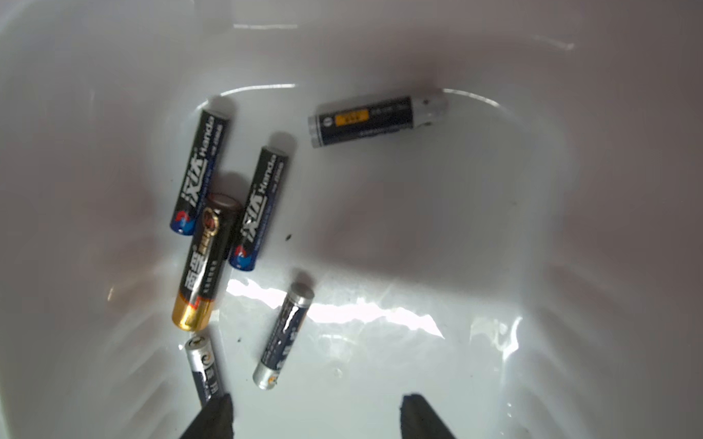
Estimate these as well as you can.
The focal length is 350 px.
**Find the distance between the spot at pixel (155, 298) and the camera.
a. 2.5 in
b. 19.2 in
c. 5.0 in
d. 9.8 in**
c.

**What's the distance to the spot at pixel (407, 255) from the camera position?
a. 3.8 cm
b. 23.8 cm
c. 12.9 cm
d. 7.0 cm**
c.

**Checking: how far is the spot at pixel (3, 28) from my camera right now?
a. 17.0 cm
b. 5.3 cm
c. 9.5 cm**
b.

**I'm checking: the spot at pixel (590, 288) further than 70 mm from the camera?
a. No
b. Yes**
b.

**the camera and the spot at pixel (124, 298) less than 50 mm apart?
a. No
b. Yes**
a.

